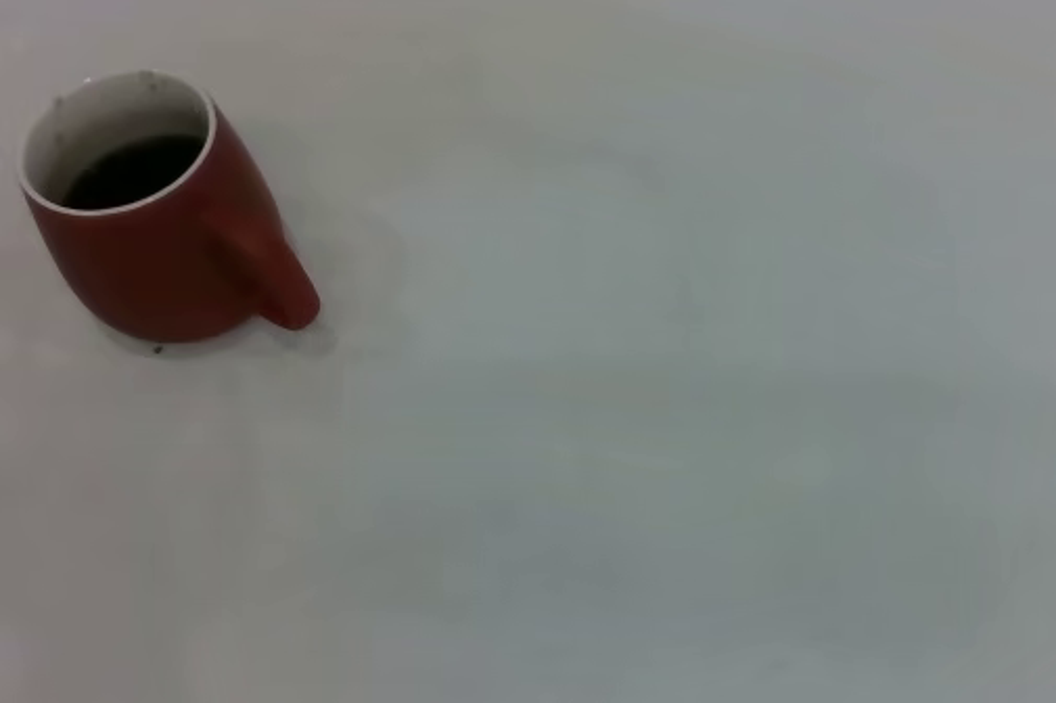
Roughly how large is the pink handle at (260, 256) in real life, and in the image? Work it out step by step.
Actual size ≈ 5.6 cm
Edge pixels: (237, 216), (302, 326)
Size in the image = √((302 − 237)² + (326 − 216)²) = 128 px
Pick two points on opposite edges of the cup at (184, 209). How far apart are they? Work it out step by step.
Actual size ≈ 9.4 cm
Edge pixels: (64, 273), (258, 171)
Size in the image = √((258 − 64)² + (273 − 171)²) = 219 px
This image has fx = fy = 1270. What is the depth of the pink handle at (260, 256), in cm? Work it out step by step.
Depth = focal length × actual size / size in the image = 1270 × 5.6 / 128 = 55.6 cm
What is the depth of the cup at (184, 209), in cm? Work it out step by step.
Depth = focal length × actual size / size in the image = 1270 × 9.4 / 219 = 54.5 cm
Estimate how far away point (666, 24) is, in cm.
67.4
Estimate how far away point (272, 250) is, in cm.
54.6
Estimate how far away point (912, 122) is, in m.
0.641
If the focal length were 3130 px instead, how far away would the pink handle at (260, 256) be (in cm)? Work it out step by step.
Depth = focal length × actual size / size in the image = 3130 × 5.6 / 128 = 136.9 cm
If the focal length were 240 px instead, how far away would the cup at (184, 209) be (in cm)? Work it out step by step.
Depth = focal length × actual size / size in the image = 240 × 9.4 / 219 = 10.3 cm
